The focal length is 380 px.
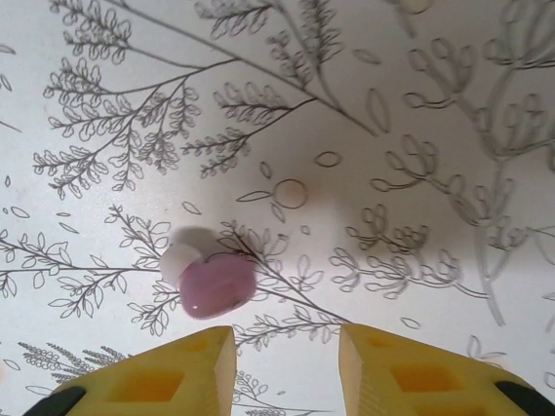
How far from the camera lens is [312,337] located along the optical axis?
126 millimetres

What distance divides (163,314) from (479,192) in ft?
0.332

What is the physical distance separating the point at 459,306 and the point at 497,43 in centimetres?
7.6

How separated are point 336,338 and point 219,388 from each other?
58mm

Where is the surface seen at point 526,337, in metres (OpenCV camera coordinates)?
(0.080, 0.042, 0.122)

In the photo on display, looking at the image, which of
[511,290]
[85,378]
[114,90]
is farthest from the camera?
[511,290]

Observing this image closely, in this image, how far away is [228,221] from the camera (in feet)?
0.353

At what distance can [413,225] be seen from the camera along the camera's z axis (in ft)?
0.346

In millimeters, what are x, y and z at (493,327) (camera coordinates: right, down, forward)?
(69, 38, 121)

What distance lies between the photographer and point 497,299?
4.55 inches

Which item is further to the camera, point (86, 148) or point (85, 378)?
point (86, 148)

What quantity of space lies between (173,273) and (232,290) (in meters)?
0.019

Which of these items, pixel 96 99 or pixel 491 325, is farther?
pixel 491 325

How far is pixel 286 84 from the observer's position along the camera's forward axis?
90mm

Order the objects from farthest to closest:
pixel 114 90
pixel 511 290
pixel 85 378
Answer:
pixel 511 290 → pixel 114 90 → pixel 85 378

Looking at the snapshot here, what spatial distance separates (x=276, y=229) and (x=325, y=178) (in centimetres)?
2.0

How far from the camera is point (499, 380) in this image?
0.064m

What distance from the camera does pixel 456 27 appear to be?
83mm

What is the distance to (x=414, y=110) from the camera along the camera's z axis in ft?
0.301

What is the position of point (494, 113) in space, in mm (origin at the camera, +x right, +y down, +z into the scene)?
(53, -23, 91)

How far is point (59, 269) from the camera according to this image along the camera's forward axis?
0.386 ft

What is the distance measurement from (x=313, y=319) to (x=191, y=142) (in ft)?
0.219

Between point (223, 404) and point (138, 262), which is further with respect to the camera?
point (138, 262)
